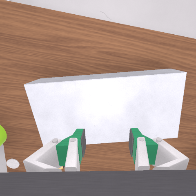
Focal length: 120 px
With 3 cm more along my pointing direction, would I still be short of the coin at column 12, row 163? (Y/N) Y.
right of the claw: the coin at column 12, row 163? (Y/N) N.
